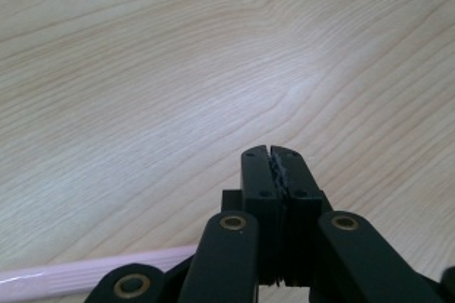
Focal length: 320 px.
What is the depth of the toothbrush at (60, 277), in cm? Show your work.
Physical span ≈ 1.2 cm
Edge pixels: (59, 265), (63, 294)
Span in the image = √((63 - 59)² + (294 - 265)²) = 29 px
Distance = focal length · physical span / span in the image = 320 · 1.2 / 29 = 13.2 cm
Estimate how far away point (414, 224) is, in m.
0.167
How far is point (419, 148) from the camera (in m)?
0.177
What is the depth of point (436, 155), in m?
0.178
